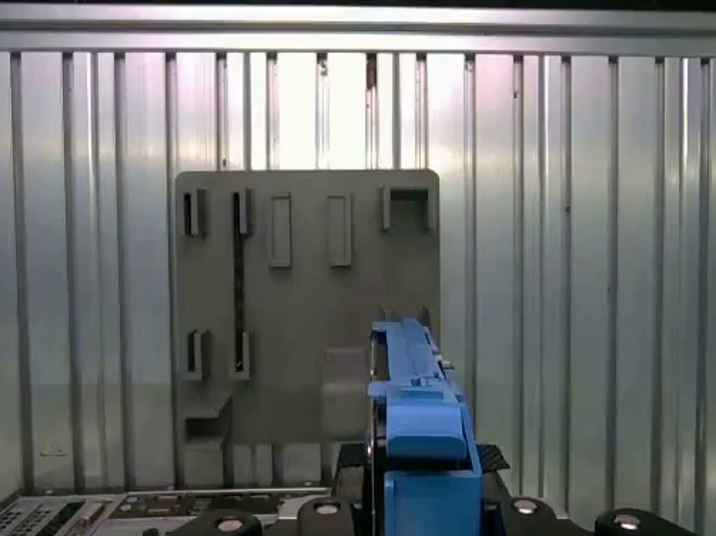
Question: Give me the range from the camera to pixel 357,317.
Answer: 45.4 cm

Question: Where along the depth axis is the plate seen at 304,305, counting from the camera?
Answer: 45.3 cm

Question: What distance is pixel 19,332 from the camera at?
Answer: 46.2 cm

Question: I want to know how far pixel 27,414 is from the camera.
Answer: 46.5 cm

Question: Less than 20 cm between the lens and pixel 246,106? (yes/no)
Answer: no

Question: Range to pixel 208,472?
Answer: 46.8 cm

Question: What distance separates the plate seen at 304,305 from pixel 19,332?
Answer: 23.0 cm

